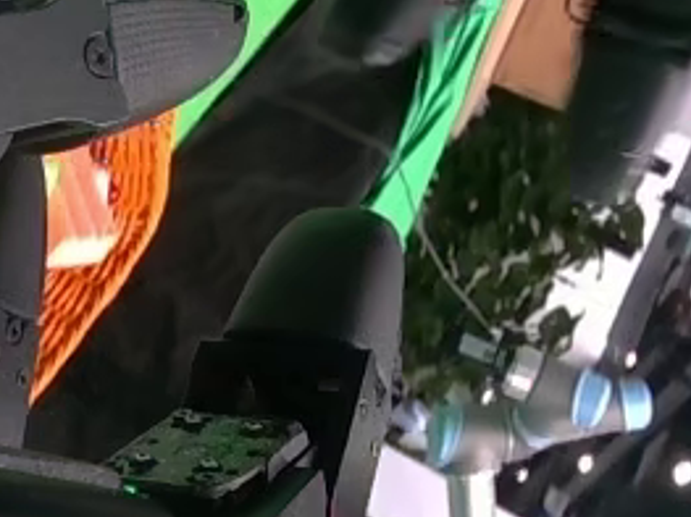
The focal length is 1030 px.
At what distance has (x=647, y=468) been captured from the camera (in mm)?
6501

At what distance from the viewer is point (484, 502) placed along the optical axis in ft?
5.977

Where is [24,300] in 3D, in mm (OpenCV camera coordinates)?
(-53, 7, 162)

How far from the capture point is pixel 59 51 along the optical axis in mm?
117

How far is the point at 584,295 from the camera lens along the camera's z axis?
4.907 metres

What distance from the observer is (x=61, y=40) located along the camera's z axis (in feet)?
0.383

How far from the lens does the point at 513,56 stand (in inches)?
103.85

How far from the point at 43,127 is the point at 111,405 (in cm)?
98.7

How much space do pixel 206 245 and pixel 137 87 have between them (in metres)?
1.067

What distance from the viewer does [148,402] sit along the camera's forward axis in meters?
1.073

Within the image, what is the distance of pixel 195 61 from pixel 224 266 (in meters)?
1.049

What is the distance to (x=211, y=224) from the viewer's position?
1.200 m

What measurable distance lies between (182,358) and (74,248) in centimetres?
63.4

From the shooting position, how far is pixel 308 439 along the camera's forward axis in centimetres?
14.4

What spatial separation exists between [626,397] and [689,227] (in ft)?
18.560

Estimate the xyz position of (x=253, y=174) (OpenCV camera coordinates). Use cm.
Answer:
(-11.5, -10.2, 123.9)

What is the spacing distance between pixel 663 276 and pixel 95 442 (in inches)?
247.46

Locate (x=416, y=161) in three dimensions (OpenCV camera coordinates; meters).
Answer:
(0.092, -0.132, 1.414)
